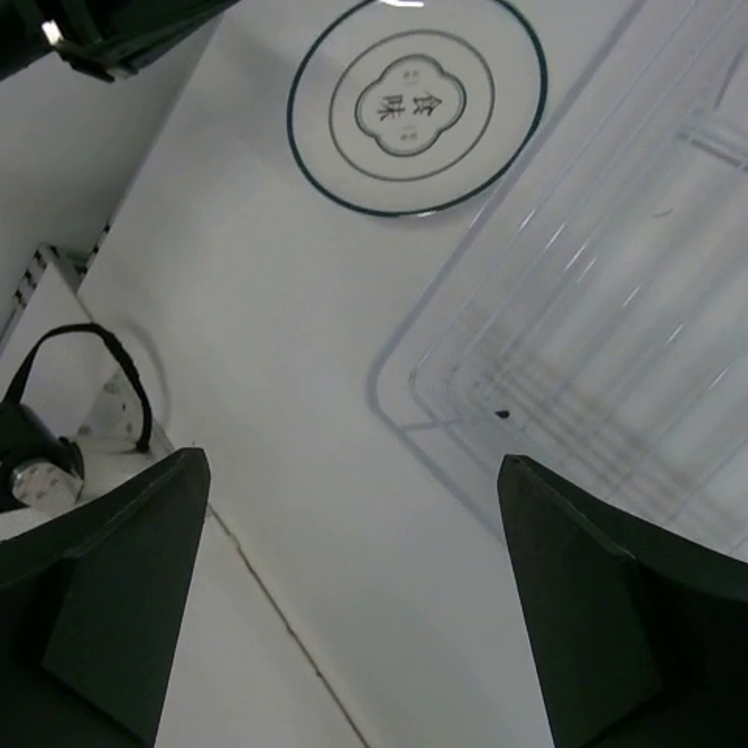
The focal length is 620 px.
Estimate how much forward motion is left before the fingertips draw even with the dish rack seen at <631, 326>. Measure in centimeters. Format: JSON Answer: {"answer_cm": 17}
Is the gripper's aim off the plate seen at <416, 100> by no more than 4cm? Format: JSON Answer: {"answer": false}
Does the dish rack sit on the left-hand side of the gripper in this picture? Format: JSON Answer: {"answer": false}
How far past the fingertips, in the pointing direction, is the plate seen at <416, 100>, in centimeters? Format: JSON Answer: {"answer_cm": 37}
